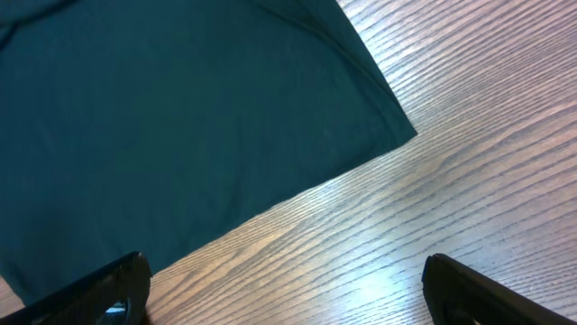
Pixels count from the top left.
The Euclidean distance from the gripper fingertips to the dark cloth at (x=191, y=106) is 271 millimeters.
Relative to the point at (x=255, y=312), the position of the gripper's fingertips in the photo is higher.
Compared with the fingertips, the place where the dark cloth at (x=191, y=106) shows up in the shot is higher.
